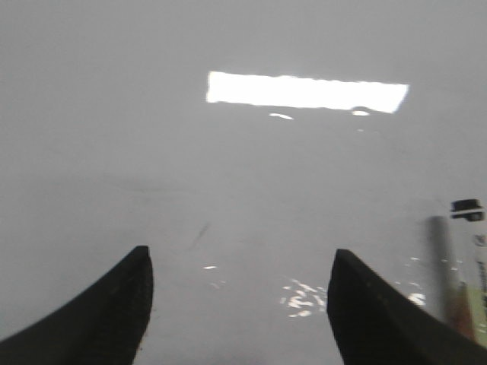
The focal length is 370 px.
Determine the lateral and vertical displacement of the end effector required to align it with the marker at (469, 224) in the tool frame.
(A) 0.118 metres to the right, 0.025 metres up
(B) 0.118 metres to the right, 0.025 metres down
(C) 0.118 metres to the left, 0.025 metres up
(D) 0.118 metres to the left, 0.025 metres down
B
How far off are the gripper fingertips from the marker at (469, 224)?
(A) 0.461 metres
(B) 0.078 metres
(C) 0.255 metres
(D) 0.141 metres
D
